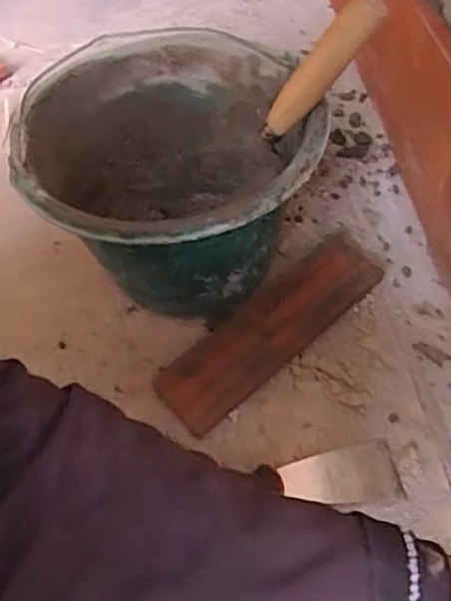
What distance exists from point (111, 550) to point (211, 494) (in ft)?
0.134

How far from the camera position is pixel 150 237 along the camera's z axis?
0.457 m

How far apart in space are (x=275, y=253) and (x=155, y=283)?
0.144 meters

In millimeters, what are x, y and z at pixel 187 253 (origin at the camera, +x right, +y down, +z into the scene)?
(-30, -37, 510)

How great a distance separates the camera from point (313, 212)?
0.699 m

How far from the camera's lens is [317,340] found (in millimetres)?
591

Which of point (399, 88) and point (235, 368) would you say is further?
point (399, 88)

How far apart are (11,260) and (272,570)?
0.535 metres

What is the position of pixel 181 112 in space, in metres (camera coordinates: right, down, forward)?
(-0.046, -0.194, 0.659)

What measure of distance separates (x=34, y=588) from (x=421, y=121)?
1.979 feet

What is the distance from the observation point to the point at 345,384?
56.1 cm

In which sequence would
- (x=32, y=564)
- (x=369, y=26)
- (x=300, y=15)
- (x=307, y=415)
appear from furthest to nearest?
1. (x=300, y=15)
2. (x=307, y=415)
3. (x=369, y=26)
4. (x=32, y=564)

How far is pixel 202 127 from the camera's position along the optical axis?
0.667 metres

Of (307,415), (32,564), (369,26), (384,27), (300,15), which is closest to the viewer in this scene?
(32,564)

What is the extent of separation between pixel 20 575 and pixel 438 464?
36.0cm

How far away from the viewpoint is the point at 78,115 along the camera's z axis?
24.74 inches

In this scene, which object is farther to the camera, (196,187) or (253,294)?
(196,187)

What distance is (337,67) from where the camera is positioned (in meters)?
0.493

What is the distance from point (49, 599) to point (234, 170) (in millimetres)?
515

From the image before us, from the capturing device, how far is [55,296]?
671 millimetres

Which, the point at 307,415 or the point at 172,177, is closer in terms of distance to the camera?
the point at 307,415

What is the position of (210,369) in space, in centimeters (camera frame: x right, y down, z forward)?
(-1.3, 5.8, 57.2)

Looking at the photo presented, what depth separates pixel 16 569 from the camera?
0.760 ft
